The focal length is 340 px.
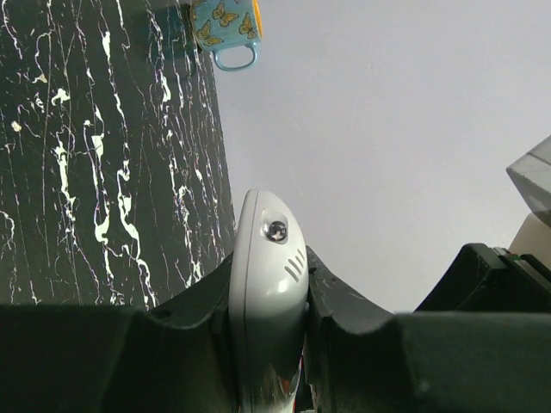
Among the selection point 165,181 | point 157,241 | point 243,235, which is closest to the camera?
point 243,235

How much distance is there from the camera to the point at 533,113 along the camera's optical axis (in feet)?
2.254

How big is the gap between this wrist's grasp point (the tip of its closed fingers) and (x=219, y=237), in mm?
466

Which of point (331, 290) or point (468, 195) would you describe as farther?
point (468, 195)

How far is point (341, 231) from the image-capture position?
2.472ft

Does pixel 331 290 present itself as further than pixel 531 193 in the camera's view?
No

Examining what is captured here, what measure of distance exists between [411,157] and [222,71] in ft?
1.494

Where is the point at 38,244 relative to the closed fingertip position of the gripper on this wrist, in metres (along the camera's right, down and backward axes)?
(-0.154, 0.004, -0.068)

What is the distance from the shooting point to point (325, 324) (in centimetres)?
6.9

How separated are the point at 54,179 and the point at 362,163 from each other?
24.12 inches

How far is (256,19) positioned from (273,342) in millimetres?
629

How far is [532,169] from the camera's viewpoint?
13.2cm

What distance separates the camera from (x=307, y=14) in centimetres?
72.4

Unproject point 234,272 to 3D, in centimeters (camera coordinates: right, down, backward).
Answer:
(-1.0, 1.5, -8.1)

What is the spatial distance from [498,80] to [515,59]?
0.163 ft

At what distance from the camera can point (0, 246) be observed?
0.192 meters

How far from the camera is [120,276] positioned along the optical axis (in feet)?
0.988

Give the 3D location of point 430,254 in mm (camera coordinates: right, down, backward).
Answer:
(340, 98, -737)

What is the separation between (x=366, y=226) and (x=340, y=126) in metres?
0.228

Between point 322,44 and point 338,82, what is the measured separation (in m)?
0.090

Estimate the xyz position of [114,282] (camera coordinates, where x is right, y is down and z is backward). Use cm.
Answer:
(-14.2, 6.4, -29.0)

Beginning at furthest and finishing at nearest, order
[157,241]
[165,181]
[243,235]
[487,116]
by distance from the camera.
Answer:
1. [487,116]
2. [165,181]
3. [157,241]
4. [243,235]

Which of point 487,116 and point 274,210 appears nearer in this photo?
point 274,210

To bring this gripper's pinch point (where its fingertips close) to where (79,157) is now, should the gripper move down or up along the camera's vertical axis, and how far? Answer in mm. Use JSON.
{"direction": "up", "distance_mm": 61}

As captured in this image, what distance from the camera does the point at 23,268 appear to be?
204mm

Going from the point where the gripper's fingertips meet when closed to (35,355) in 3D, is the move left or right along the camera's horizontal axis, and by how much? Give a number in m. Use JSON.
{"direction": "left", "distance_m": 0.021}

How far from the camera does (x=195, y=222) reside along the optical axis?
19.61 inches
